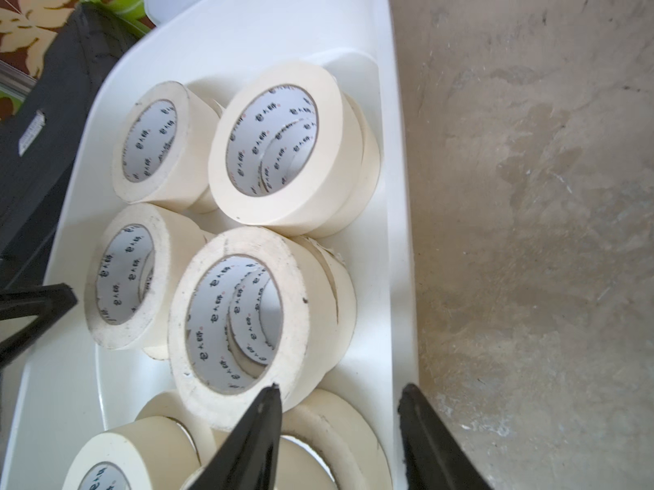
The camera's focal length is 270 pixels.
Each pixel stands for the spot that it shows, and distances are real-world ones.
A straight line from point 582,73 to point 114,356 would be 466 millimetres long.
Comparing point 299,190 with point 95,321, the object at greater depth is point 95,321.
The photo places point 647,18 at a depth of 173 millimetres.
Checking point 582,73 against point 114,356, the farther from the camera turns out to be point 114,356.
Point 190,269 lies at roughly 206 millimetres from the camera.
